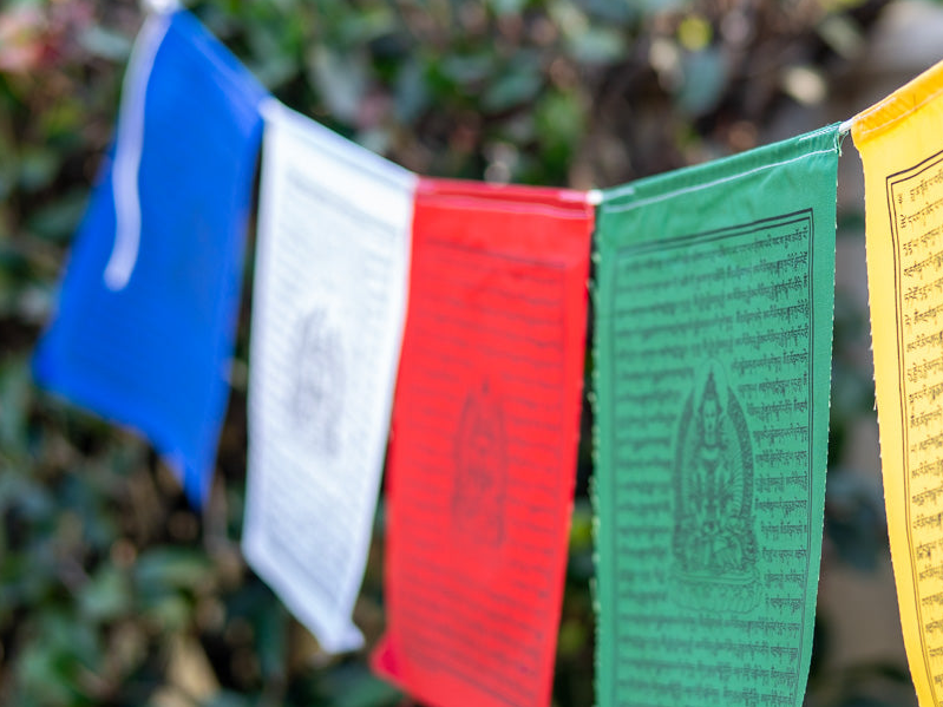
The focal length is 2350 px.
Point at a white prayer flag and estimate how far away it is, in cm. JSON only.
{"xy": [323, 366], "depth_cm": 100.1}
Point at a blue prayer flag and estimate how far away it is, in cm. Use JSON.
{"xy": [162, 253], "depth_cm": 117.6}
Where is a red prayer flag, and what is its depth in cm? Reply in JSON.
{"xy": [486, 452], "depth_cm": 88.7}
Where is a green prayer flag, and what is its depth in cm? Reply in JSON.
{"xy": [712, 459], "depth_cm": 76.2}
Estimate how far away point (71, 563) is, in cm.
132.7
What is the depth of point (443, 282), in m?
0.910
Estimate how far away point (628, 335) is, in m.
0.809
